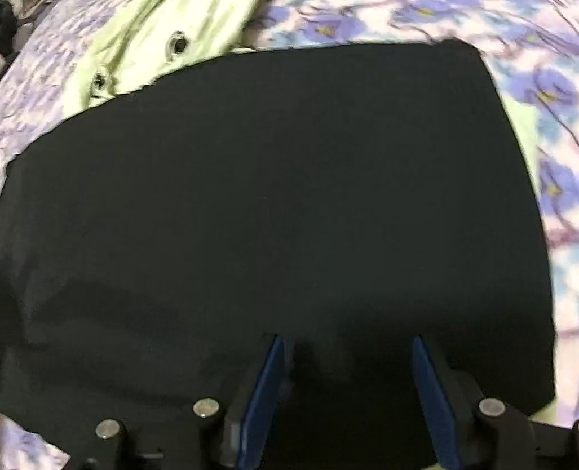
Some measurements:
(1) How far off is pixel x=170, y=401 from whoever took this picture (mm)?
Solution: About 153 mm
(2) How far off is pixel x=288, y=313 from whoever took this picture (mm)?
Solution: About 152 mm
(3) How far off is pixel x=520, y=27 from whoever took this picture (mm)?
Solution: About 201 mm
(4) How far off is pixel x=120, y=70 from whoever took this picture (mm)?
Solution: About 332 mm
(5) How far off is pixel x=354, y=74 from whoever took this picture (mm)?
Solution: About 196 mm
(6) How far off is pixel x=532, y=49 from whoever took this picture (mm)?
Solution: About 190 mm
